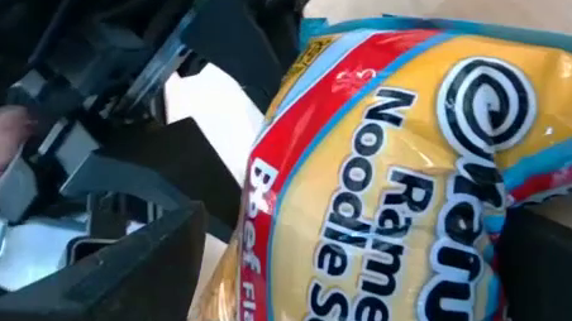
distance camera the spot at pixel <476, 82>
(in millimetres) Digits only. 77
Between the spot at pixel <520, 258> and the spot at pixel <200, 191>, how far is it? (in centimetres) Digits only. 10.0
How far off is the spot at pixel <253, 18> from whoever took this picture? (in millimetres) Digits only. 120
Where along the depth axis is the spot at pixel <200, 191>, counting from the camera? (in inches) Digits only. 5.7
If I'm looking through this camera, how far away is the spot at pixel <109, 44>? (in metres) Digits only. 0.122
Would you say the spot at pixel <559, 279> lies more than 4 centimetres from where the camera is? Yes
